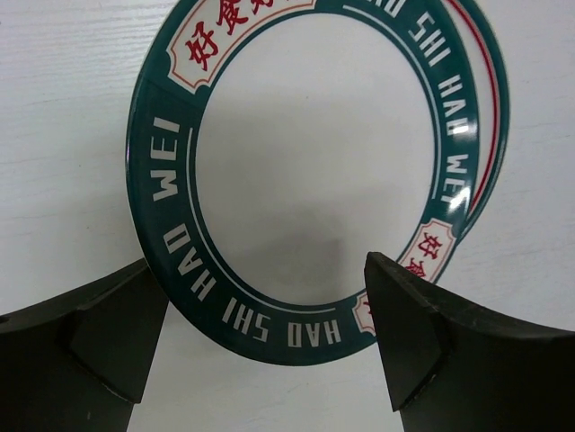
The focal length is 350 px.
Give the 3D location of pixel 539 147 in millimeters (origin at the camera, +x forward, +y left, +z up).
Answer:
(217, -161, 45)

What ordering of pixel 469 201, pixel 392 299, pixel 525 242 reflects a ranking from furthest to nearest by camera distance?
pixel 525 242 → pixel 469 201 → pixel 392 299

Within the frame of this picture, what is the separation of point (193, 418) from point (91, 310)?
189 millimetres

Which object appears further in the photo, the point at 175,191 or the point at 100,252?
the point at 100,252

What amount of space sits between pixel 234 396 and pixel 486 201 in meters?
0.203

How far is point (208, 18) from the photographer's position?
0.480 feet

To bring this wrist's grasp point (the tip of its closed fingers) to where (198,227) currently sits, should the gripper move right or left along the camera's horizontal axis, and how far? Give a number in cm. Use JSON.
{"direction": "left", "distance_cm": 3.5}

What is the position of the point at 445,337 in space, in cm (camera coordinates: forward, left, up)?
(7.6, -3.6, -2.5)

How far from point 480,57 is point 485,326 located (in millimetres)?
160

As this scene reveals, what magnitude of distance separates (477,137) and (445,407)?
160mm

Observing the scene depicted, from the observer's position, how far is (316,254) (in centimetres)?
20.1

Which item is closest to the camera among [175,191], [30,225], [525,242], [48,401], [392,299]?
[48,401]

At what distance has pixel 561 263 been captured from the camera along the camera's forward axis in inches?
9.95

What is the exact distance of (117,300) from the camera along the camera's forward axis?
3.98 inches

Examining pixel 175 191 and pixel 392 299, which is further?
pixel 175 191

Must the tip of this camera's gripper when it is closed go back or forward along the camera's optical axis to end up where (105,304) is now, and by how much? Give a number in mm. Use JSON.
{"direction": "back", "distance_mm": 55}

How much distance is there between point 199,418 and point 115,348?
171 mm

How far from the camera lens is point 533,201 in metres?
0.230

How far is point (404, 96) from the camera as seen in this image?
0.606 ft

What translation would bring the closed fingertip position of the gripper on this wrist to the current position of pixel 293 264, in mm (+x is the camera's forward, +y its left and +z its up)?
(49, -12, -8)

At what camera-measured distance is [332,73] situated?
174 mm

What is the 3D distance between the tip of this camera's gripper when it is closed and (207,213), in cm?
4.6

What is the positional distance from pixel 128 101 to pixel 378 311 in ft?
0.478

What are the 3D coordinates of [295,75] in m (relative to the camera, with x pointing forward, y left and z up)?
(0.170, -0.007, 0.070)

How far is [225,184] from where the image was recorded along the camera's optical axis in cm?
17.7

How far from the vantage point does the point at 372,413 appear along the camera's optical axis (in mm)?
269

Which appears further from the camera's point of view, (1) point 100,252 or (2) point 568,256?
(2) point 568,256
